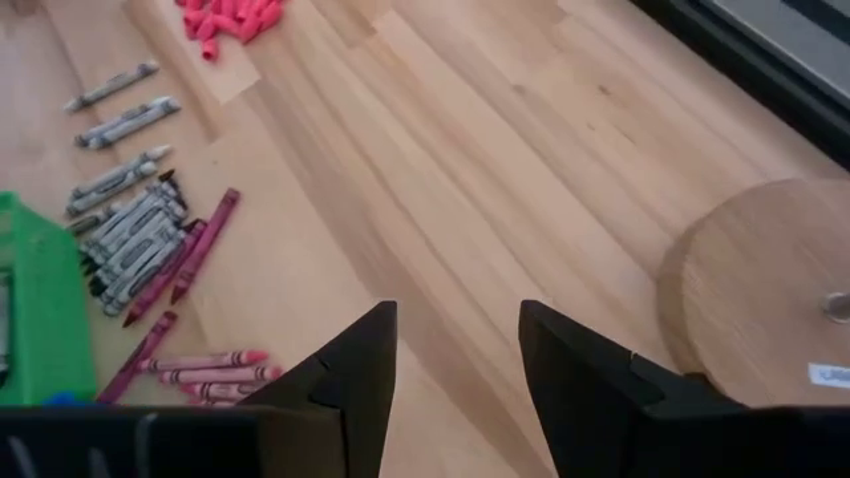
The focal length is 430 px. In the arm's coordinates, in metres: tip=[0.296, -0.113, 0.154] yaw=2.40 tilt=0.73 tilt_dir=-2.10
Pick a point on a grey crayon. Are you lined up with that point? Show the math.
Grey crayon: pixel (125, 79)
Going straight down, the gripper lands at: (489, 362)
Offset right in the picture ≈ -0.301 m
Offset up in the picture ≈ 0.241 m
Picture right, in the arm's axes = (cos(yaw), sin(yaw)) = (cos(2.40), sin(2.40)) = (-0.737, 0.675)
Picture up, in the arm's axes = (-sin(yaw), cos(yaw)) = (-0.675, -0.737)
Move = offset right · picture right + offset up · picture up = -0.301 · (-0.737, 0.675) + 0.241 · (-0.675, -0.737) = (0.059, -0.381) m
Target = tip + move = (0.296, -0.113) + (0.059, -0.381) = (0.355, -0.494) m
Length of the move = √(0.059² + (-0.381)²) = 0.386 m
Lined up (within 0.02 m)? 0.386 ≥ 0.02, so no
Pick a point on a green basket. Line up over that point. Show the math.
Green basket: pixel (51, 337)
Going straight down, the gripper lands at: (489, 362)
Offset right in the picture ≈ -0.271 m
Offset up in the picture ≈ 0.015 m
Picture right, in the arm's axes = (cos(yaw), sin(yaw)) = (cos(2.40), sin(2.40)) = (-0.737, 0.675)
Picture up, in the arm's axes = (-sin(yaw), cos(yaw)) = (-0.675, -0.737)
Move = offset right · picture right + offset up · picture up = -0.271 · (-0.737, 0.675) + 0.015 · (-0.675, -0.737) = (0.190, -0.194) m
Target = tip + move = (0.296, -0.113) + (0.190, -0.194) = (0.486, -0.307) m
Length of the move = √(0.190² + (-0.194)²) = 0.272 m
Lined up before moving (within 0.02 m)? 0.272 ≥ 0.02, so no
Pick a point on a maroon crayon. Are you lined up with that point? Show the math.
Maroon crayon: pixel (219, 218)
Going straight down, the gripper lands at: (489, 362)
Offset right in the picture ≈ -0.187 m
Offset up in the picture ≈ 0.102 m
Picture right, in the arm's axes = (cos(yaw), sin(yaw)) = (cos(2.40), sin(2.40)) = (-0.737, 0.675)
Picture up, in the arm's axes = (-sin(yaw), cos(yaw)) = (-0.675, -0.737)
Move = offset right · picture right + offset up · picture up = -0.187 · (-0.737, 0.675) + 0.102 · (-0.675, -0.737) = (0.069, -0.201) m
Target = tip + move = (0.296, -0.113) + (0.069, -0.201) = (0.365, -0.314) m
Length of the move = √(0.069² + (-0.201)²) = 0.213 m
Lined up (within 0.02 m)? 0.213 ≥ 0.02, so no
